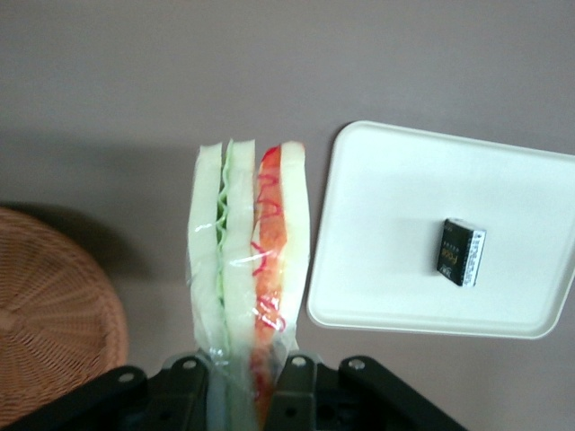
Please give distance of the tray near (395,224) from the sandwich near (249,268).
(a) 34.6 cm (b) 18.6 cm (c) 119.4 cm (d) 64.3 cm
(a)
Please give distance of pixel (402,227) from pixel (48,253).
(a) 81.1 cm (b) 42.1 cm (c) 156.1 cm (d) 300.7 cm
(b)
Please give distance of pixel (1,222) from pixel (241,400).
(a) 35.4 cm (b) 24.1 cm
(a)
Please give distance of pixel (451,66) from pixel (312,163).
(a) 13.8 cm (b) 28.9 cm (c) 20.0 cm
(c)
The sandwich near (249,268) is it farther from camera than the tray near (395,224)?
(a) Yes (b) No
(b)
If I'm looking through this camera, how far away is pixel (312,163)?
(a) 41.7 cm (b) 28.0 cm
(a)
